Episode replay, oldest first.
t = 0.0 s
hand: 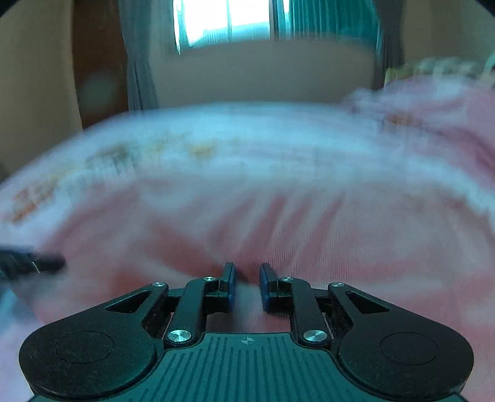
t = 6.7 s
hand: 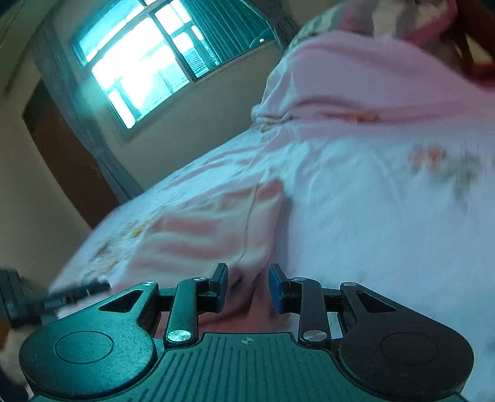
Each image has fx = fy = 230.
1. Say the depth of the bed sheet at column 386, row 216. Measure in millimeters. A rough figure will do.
183 millimeters.
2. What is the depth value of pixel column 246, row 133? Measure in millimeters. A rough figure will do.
874 millimeters.
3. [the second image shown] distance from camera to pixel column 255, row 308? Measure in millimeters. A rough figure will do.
157 millimeters.
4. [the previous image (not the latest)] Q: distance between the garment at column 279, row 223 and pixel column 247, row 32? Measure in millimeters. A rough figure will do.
1606 millimeters.
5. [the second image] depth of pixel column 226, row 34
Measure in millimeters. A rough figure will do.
1395 millimeters.
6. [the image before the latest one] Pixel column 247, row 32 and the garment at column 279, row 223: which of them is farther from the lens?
Pixel column 247, row 32.
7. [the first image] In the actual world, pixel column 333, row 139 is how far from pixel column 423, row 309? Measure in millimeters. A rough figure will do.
381 millimeters.
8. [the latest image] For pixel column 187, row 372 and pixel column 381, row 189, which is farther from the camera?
Pixel column 381, row 189.
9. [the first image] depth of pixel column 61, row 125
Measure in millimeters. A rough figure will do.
1574 millimeters.
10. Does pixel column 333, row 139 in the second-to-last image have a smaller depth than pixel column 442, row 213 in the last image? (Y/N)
N.
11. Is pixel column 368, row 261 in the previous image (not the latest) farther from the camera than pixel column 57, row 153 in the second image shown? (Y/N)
N.
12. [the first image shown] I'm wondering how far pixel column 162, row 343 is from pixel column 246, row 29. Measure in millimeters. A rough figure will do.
1734 millimeters.
